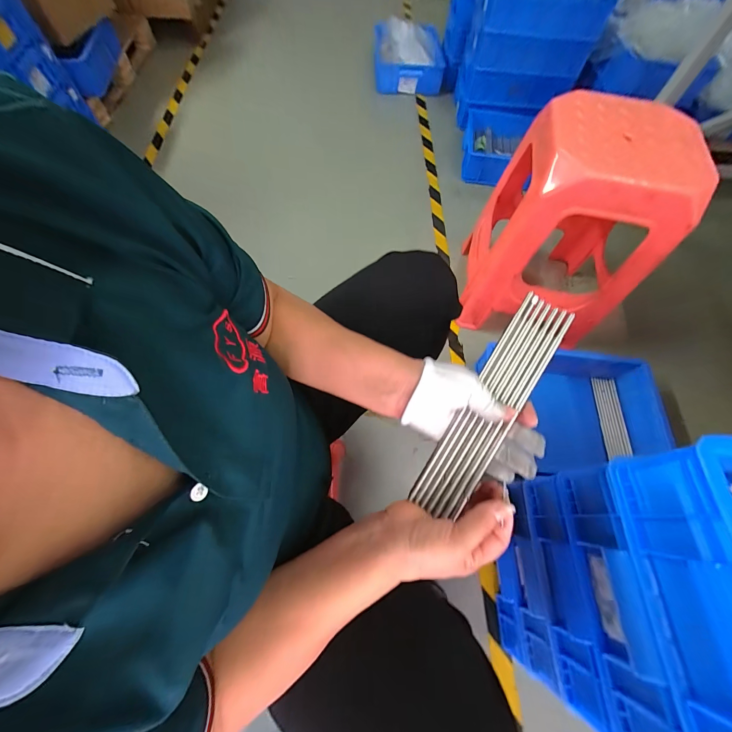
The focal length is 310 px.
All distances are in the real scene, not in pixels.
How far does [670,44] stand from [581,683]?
1.841 meters

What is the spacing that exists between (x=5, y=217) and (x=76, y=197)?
0.026m

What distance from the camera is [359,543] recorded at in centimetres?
29.2

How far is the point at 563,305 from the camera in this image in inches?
30.22

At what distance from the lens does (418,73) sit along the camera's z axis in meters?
1.406

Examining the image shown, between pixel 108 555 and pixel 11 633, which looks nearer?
pixel 11 633

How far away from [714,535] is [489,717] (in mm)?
252

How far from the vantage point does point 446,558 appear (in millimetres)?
268

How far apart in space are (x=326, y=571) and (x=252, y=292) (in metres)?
0.264

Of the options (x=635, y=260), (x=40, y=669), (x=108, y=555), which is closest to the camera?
(x=40, y=669)

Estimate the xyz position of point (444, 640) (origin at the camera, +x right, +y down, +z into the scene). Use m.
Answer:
(0.083, 0.289, 0.328)

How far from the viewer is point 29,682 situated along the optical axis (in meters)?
0.102

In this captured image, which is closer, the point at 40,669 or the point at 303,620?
the point at 40,669

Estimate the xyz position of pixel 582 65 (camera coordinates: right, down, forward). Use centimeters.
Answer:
(80.8, -112.2, 116.2)

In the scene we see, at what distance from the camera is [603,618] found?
0.377 meters

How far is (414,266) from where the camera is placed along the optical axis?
41.5 cm

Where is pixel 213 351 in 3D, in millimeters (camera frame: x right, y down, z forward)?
(-99, -10, 202)

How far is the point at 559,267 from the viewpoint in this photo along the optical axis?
1.050 metres

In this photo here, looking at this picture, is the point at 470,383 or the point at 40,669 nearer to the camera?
the point at 40,669

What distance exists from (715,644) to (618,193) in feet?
2.015

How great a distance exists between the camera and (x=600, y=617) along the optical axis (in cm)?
38.4

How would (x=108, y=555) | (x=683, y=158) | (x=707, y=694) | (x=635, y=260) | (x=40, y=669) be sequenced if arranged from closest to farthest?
1. (x=40, y=669)
2. (x=108, y=555)
3. (x=707, y=694)
4. (x=683, y=158)
5. (x=635, y=260)

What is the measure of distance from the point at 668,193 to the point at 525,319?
0.446 metres
